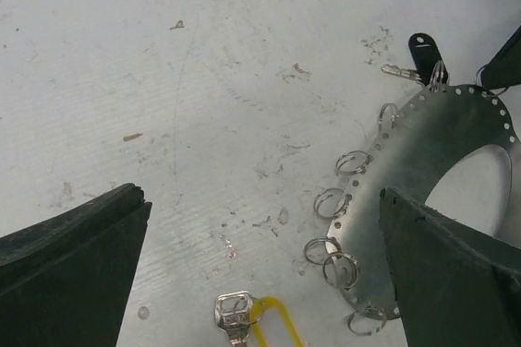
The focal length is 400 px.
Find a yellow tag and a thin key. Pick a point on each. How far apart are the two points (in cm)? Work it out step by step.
Yellow tag: at (280, 344), depth ~ 23.2 cm
Thin key: at (234, 303), depth ~ 23.7 cm
Difference across the image ~ 3.5 cm
Depth difference = 23.7 - 23.2 = 0.5 cm
Straight-line distance = sqrt(difference across the image**2 + depth difference**2) = sqrt(3.5**2 + 0.5**2) = 3.5 cm
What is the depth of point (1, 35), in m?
0.28
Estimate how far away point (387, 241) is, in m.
0.13
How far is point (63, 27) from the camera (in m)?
0.29
